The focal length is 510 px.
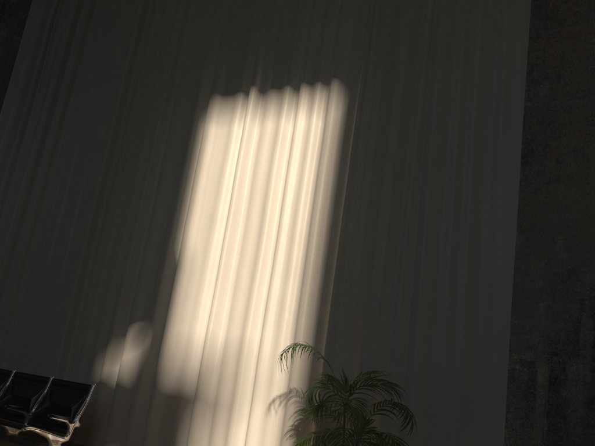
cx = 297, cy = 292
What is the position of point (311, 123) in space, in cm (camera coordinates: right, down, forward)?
(16, -185, 560)

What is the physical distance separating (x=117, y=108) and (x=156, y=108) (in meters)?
0.63

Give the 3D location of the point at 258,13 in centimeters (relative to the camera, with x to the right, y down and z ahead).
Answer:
(-48, -346, 633)

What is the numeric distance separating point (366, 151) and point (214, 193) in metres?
1.85

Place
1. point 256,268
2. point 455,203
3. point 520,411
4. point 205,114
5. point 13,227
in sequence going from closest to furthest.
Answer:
point 520,411 → point 455,203 → point 256,268 → point 205,114 → point 13,227

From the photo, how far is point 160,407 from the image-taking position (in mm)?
5549

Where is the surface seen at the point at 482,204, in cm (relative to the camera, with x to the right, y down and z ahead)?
(167, -79, 461)

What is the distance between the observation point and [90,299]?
6.42m

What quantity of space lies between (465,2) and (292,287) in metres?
3.38

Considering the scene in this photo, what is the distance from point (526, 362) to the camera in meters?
4.34

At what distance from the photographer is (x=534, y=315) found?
4.39 metres

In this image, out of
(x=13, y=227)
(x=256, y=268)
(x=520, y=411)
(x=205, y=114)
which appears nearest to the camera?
(x=520, y=411)

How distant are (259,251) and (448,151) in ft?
7.05

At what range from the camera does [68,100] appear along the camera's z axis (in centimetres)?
749

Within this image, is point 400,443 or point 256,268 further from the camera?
point 256,268

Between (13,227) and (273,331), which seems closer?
(273,331)

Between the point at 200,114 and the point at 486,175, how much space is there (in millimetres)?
3565

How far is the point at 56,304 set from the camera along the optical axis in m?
6.61

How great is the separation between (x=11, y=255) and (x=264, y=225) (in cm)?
406

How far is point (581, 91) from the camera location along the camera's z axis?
15.3 ft

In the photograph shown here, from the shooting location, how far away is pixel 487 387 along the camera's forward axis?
4.28m

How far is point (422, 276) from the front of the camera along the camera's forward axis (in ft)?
15.5

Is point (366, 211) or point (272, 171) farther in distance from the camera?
point (272, 171)
